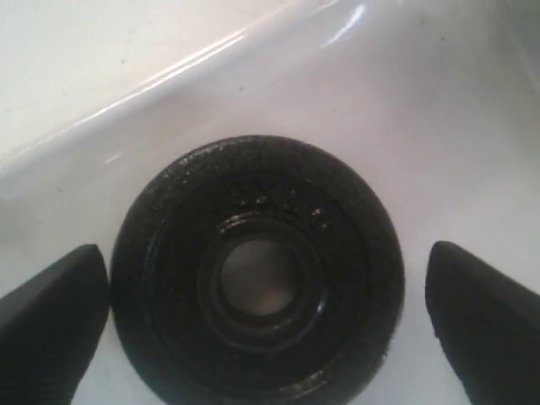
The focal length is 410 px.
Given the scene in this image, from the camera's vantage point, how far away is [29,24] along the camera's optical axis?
15.0 cm

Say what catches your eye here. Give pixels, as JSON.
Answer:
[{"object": "black plate", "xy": [161, 270]}]

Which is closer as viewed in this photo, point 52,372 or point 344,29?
point 52,372

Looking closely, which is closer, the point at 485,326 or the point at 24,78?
the point at 485,326

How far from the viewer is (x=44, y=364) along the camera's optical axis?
73 millimetres

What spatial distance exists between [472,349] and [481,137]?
0.315ft

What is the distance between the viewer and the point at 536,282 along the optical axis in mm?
149

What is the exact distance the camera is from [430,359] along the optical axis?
0.324 feet

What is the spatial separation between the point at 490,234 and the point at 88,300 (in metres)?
0.132

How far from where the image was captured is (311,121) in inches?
5.98

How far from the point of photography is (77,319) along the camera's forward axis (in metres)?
0.086

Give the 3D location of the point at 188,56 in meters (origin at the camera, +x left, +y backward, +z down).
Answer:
(0.029, -0.152, -0.046)

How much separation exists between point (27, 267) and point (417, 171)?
14.0cm

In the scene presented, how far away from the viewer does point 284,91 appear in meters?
0.153

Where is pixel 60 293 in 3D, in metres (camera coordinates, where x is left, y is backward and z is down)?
(0.046, -0.092, 0.024)

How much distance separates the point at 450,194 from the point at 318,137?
0.170 ft

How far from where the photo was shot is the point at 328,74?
15.4 centimetres
